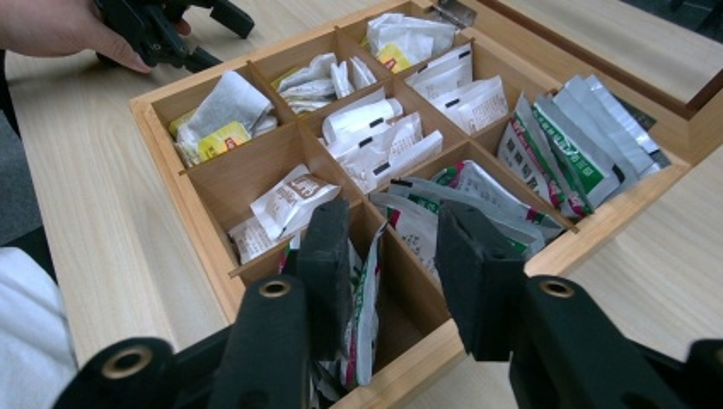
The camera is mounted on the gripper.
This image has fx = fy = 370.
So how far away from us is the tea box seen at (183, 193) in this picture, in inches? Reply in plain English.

Roughly 7.4 inches.

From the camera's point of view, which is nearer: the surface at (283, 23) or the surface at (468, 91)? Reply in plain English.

That's the surface at (468, 91).

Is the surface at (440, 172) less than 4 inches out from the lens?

no

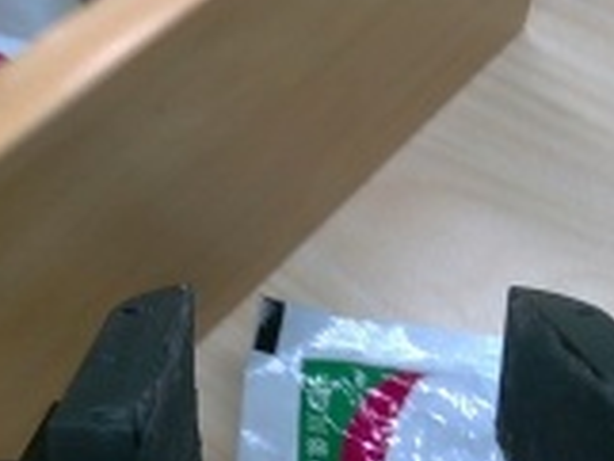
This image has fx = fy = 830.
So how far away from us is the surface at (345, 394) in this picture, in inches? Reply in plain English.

Roughly 6.1 inches.

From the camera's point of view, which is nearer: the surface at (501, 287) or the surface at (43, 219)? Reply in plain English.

That's the surface at (43, 219).

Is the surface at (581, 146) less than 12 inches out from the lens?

yes

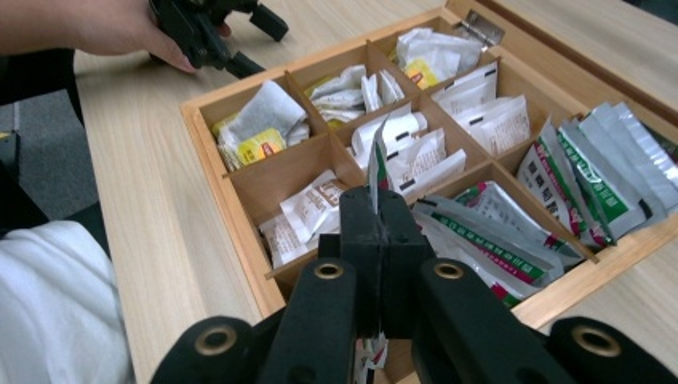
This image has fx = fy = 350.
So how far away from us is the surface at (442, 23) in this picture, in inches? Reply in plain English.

Roughly 11.2 inches.

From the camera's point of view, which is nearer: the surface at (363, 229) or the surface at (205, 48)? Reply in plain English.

That's the surface at (363, 229).

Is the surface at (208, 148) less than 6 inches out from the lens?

no

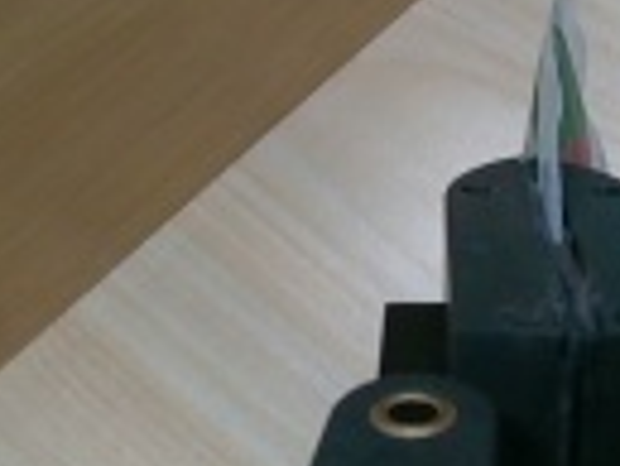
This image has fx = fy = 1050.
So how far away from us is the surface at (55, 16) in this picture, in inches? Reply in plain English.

Roughly 5.2 inches.

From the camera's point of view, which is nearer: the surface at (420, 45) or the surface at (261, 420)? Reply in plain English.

That's the surface at (261, 420).

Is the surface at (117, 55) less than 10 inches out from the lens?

yes

